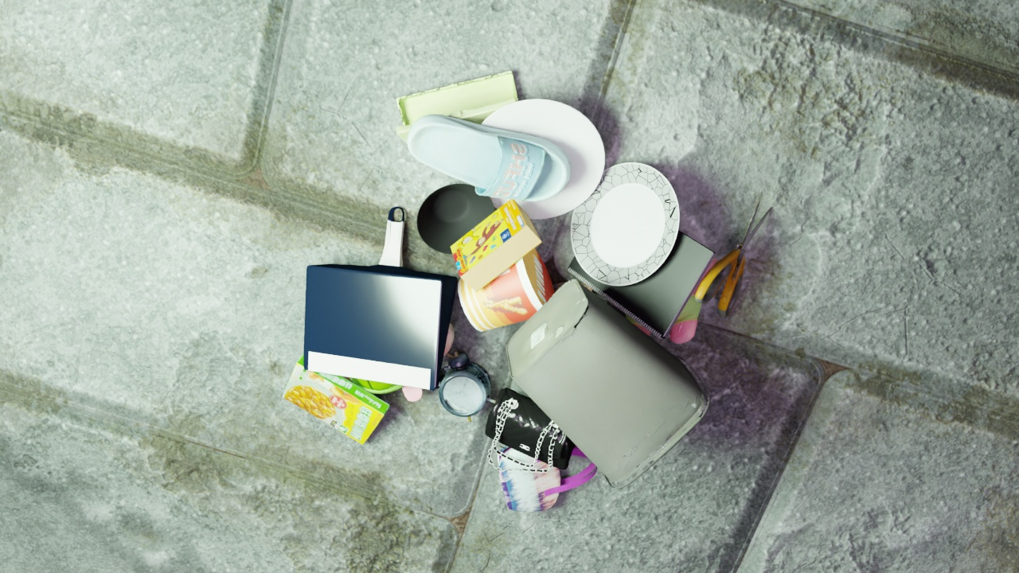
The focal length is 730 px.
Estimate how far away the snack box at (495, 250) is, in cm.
111.9
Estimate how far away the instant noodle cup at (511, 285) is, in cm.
116.3
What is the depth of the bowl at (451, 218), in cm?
115.4
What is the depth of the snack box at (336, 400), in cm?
124.9
